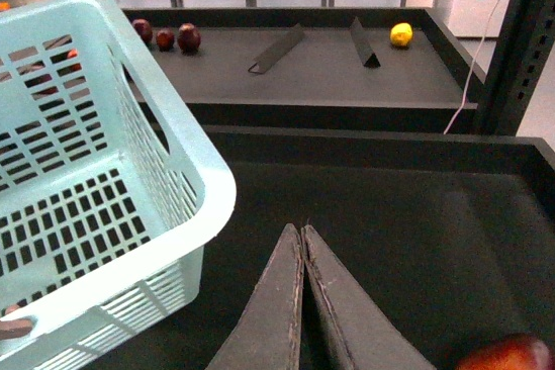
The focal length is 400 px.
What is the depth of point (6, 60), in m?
0.357
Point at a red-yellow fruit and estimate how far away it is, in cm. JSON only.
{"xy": [507, 364], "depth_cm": 40.0}
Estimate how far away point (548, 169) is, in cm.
65.7
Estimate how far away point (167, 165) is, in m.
0.314
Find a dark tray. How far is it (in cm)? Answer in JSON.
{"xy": [397, 195], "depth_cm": 69.6}
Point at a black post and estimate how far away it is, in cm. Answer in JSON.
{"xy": [529, 14], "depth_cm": 63.5}
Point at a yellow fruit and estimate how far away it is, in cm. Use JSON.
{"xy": [402, 34], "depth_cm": 125.2}
